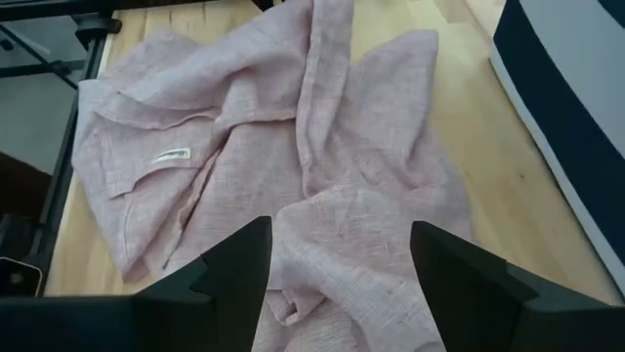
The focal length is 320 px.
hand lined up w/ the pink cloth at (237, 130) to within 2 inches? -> no
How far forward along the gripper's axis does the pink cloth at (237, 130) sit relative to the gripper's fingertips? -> ~8.0 inches
